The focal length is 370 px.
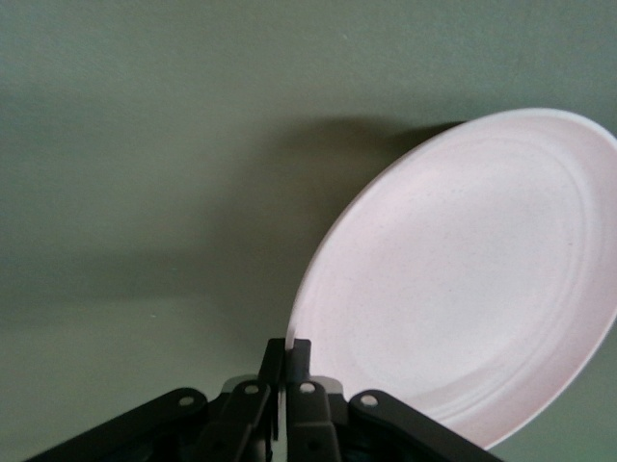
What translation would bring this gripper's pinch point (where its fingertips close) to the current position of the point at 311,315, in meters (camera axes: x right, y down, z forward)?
(0.010, -0.024, 0.013)

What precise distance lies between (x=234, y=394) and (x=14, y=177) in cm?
19.0

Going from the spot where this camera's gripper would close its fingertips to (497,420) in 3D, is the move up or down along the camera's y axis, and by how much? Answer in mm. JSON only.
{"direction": "down", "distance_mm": 50}

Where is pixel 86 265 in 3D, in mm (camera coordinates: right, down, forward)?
(-142, 19, 235)

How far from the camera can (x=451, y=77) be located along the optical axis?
0.745 ft

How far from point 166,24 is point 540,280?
0.821 feet

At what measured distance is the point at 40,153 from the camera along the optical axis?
207 mm

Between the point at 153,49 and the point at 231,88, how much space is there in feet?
0.144

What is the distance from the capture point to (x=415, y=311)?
20.4cm

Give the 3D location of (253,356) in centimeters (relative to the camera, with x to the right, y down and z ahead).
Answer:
(-4.4, 9.2, 28.1)

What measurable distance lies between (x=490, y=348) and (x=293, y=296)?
0.131 m

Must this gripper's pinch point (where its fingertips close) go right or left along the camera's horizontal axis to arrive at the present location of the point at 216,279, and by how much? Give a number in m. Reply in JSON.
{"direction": "left", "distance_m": 0.054}

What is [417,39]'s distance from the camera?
0.216 metres

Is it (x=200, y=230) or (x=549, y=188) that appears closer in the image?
(x=549, y=188)

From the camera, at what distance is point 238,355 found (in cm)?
27.9

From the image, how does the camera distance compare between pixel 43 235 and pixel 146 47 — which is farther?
pixel 43 235

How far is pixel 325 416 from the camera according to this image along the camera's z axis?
104 millimetres

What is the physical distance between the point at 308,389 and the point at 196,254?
15.0cm

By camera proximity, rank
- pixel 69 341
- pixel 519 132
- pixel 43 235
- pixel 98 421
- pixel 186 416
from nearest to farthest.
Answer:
pixel 186 416
pixel 519 132
pixel 43 235
pixel 69 341
pixel 98 421

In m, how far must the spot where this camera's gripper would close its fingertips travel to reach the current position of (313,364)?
0.024

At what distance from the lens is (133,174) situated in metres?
0.219

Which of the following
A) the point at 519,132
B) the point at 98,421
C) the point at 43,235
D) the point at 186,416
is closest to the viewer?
the point at 186,416

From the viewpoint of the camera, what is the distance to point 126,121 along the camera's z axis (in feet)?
0.681

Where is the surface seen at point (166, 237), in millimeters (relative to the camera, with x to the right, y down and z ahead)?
(-92, 1, 236)

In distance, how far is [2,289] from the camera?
0.760 ft

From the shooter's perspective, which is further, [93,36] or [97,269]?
[97,269]

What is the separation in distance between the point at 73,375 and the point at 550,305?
0.319 m
